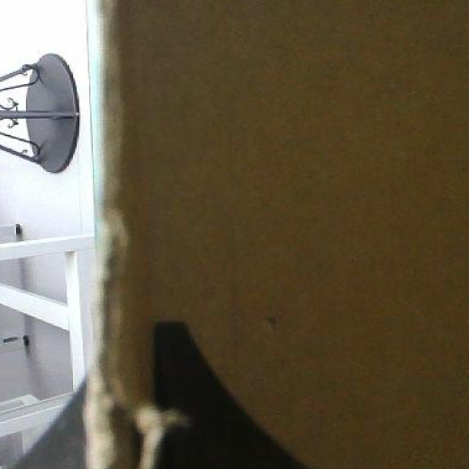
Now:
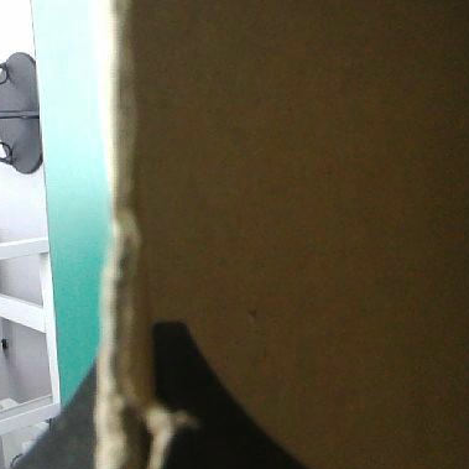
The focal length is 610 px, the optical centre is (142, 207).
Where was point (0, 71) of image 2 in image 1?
[31, 71]
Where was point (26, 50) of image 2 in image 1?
[58, 51]
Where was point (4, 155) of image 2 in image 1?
[32, 154]
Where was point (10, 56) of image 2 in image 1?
[41, 57]
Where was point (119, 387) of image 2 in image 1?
on the gripper
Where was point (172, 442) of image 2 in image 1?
on the gripper
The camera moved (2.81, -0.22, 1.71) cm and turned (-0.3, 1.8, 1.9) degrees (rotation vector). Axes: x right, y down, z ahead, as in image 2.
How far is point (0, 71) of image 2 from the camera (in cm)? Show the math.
Match in image 1: (31, 71)
Lens distortion: small
With the camera's turn undone = (31, 71) rotated by (0.3, -1.8, -1.9) degrees = (6, 71)
Parallax in x = 6 - 0 = 6 px, too small to triangulate
Depth by eye ≈ 332.1 cm
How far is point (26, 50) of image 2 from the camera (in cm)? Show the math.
Match in image 1: (58, 51)
Lens distortion: small
With the camera's turn undone = (58, 51) rotated by (0.3, -1.8, -1.9) degrees = (33, 50)
Parallax in x = 33 - 26 = 7 px, too small to triangulate
Depth by eye ≈ 301.9 cm
